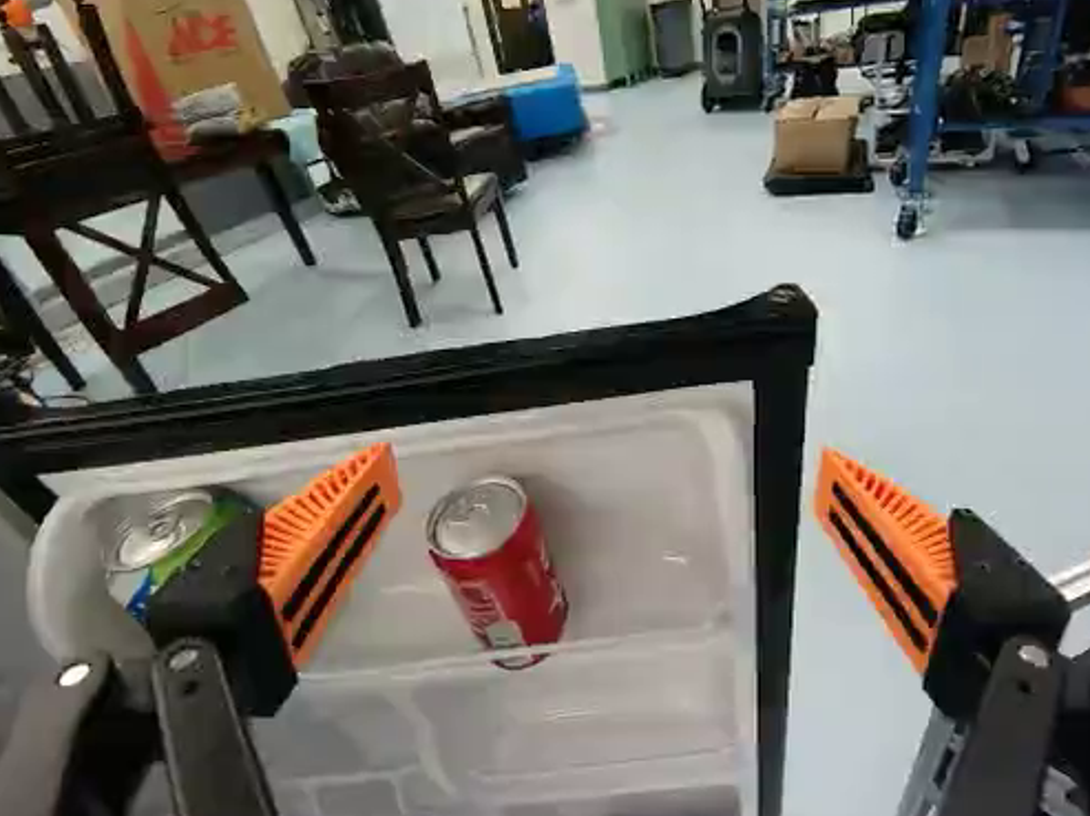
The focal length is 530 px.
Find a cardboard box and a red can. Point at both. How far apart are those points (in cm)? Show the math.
Cardboard box: pixel (810, 124), depth ≈ 276.2 cm
Red can: pixel (483, 529), depth ≈ 26.9 cm
Offset in the image plane ≈ 164.1 cm
Depth offset = 276.2 - 26.9 = 249.3 cm
Straight-line distance = √(offset in the image plane² + depth offset²) = √(164.1² + 249.3²) = 298.5 cm
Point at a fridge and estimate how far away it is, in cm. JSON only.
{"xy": [648, 438], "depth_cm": 28.7}
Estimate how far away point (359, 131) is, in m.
1.80
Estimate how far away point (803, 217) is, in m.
2.48
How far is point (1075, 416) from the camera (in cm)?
123.3
